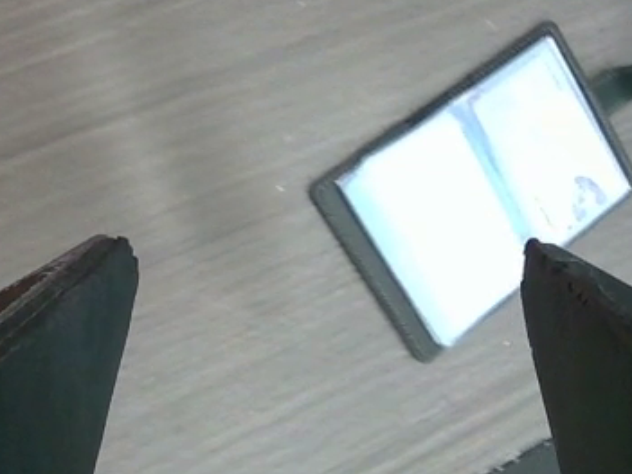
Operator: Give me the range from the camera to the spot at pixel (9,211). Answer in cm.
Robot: Maybe 29.2 cm.
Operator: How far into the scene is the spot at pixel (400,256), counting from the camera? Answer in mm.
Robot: Looks like 335 mm.
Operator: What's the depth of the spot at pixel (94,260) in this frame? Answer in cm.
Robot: I'd say 12.7 cm.
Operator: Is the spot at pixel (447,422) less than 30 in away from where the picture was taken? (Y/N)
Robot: Y.
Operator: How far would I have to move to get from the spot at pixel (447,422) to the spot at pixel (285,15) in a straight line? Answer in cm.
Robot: Straight line: 21.3 cm.
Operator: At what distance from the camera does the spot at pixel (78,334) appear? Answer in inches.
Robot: Roughly 4.7 in from the viewpoint.
